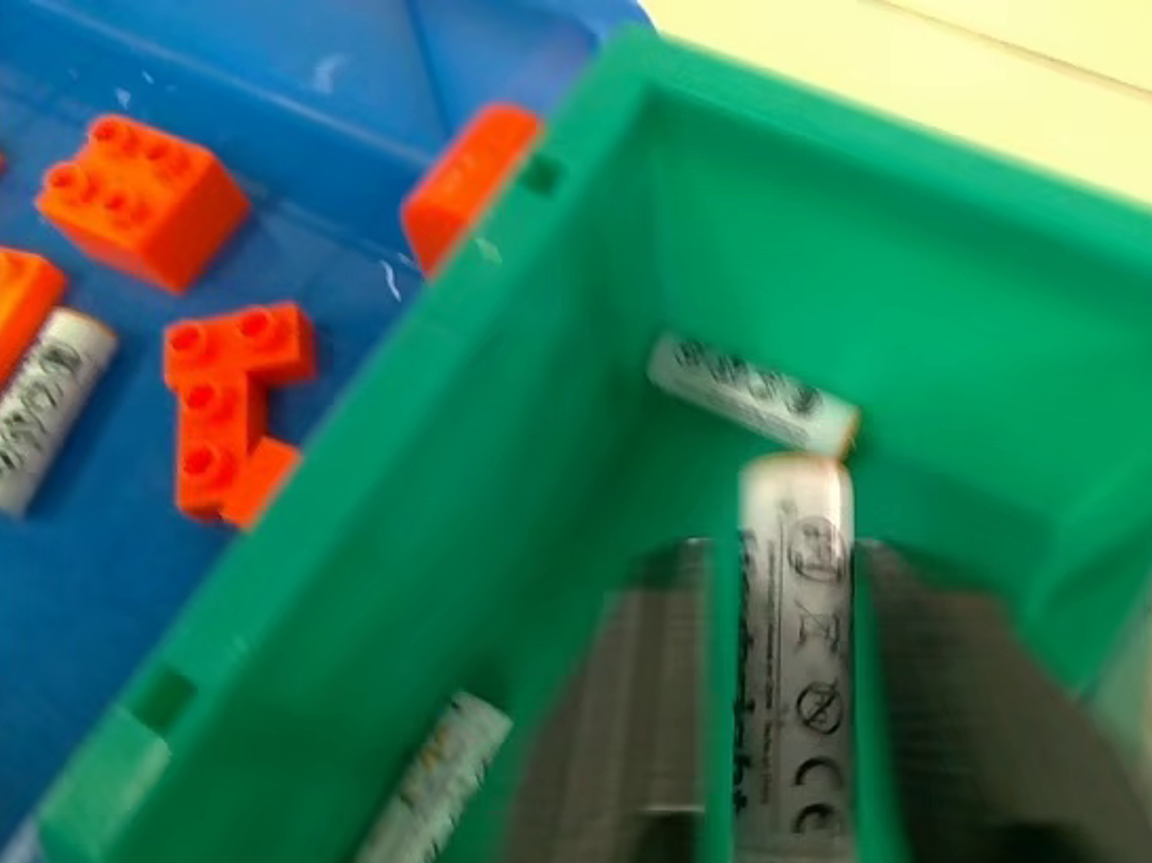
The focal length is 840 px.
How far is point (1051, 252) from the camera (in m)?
0.122
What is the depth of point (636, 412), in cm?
19.9
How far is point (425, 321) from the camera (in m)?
0.121
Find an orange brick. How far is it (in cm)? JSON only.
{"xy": [148, 201], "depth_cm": 20.9}
